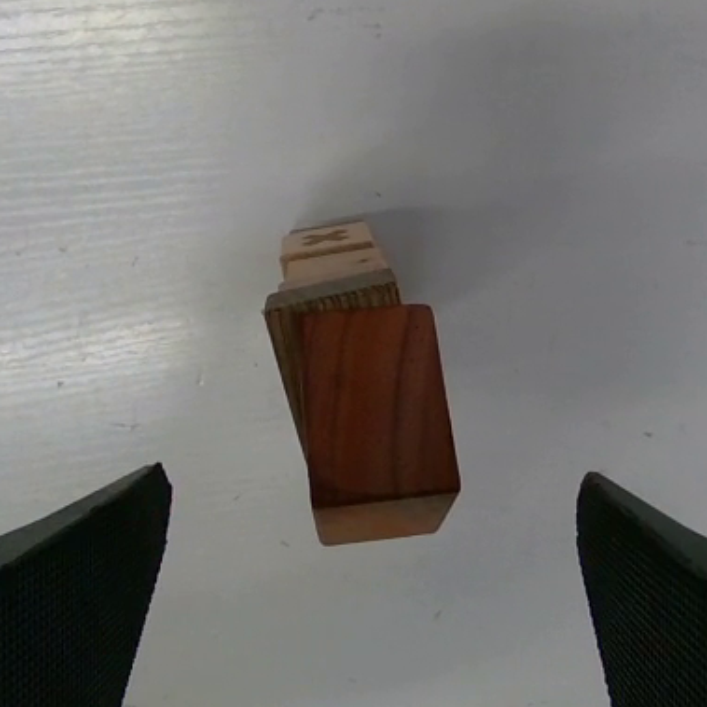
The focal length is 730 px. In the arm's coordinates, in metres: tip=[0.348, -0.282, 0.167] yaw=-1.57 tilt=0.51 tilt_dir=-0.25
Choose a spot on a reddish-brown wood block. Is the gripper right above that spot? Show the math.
Reddish-brown wood block: pixel (377, 441)
Spot straight below the gripper: (360, 431)
Offset right in the picture: about 0.004 m
Offset up in the picture: about -0.003 m
Picture right, in the arm's axes = (cos(yaw), sin(yaw)) = (cos(-1.57), sin(-1.57)) = (0.001, -1.000)
Picture up, in the arm's axes = (-sin(yaw), cos(yaw)) = (1.000, 0.001)
Move = offset right * picture right + offset up * picture up = 0.004 * (0.001, -1.000) + (-0.003) * (1.000, 0.001) = (-0.003, -0.004) m
New position = tip + move = (0.348, -0.282) + (-0.003, -0.004) = (0.345, -0.286) m
Distance to move = sqrt((-0.003)^2 + (-0.004)^2) = 0.005 m
Lined up (within 0.02 m)? 0.005 < 0.02, so yes
